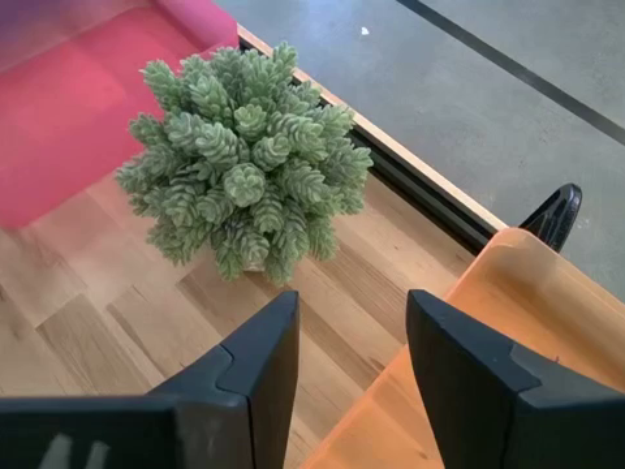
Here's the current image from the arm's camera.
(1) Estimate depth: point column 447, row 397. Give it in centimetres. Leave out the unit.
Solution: 8.1
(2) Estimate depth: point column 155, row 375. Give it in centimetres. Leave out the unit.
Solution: 29.4
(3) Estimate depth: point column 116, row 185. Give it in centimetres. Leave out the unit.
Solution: 36.2
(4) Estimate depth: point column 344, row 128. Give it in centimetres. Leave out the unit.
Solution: 26.0
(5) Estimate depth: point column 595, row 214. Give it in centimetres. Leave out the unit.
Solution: 138.2
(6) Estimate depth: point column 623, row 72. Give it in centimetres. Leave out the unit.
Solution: 170.6
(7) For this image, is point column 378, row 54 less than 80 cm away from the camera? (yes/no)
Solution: no
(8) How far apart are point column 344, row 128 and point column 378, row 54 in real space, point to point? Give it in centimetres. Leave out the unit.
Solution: 159.4
